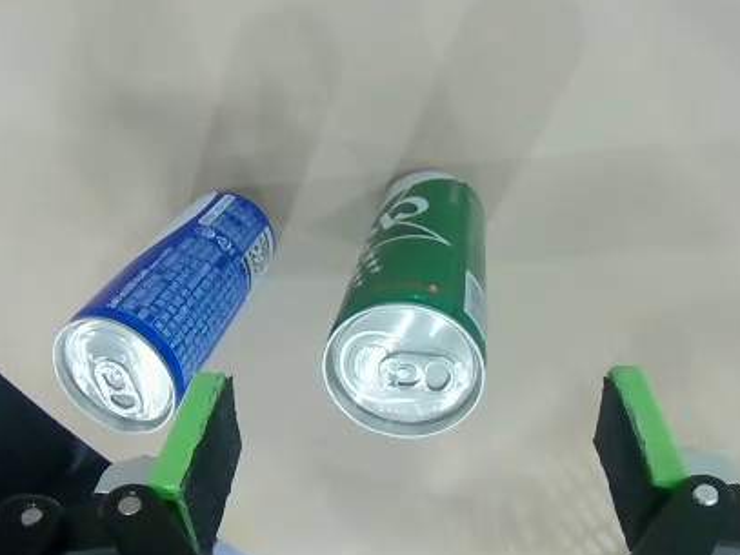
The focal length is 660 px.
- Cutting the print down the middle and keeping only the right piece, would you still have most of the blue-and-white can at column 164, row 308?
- No
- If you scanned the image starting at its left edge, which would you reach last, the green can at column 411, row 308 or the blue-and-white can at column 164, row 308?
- The green can
